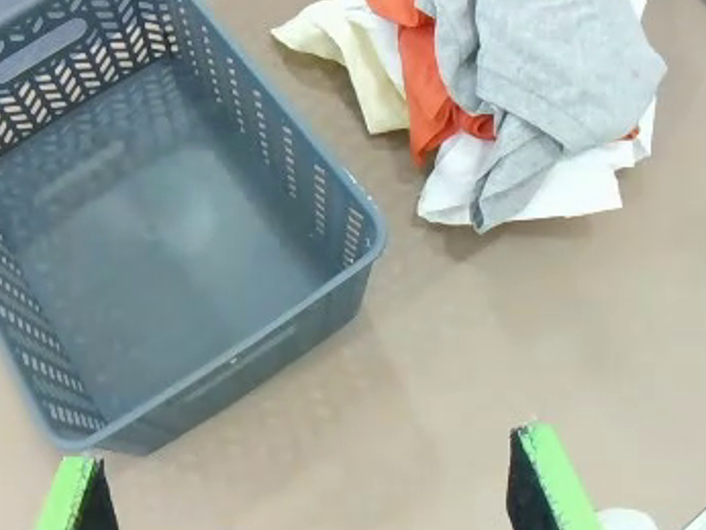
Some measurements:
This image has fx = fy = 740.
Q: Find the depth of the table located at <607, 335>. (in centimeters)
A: 51.7 cm.
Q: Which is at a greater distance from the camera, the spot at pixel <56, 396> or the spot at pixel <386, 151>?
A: The spot at pixel <386, 151>.
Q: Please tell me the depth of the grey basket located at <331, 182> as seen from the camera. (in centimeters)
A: 43.6 cm.
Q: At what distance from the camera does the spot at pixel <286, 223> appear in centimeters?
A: 54.4 cm.
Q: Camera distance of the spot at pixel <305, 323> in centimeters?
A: 42.7 cm.
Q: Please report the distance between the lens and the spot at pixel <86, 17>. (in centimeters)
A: 50.8 cm.
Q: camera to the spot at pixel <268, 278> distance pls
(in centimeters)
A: 52.9 cm.
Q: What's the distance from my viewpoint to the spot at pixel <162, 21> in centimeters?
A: 55.3 cm.
